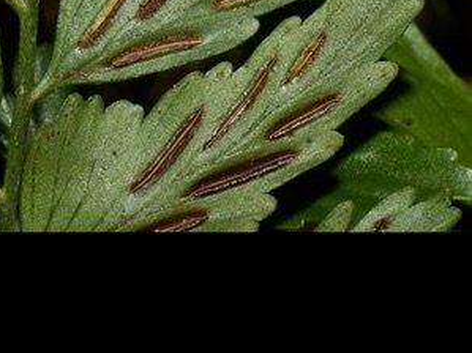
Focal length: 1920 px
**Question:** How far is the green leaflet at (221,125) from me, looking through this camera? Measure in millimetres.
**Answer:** Roughly 127 millimetres from the viewpoint.

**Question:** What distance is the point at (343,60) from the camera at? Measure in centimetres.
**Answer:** Somewhere near 12.5 centimetres.

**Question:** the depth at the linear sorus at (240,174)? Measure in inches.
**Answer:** About 5.0 inches from the camera.

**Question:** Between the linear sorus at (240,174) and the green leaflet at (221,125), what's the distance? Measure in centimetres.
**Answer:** About 0.3 centimetres.

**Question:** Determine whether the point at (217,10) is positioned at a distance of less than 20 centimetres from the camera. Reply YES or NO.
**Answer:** YES

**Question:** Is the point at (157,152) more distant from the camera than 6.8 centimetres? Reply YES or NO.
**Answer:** YES

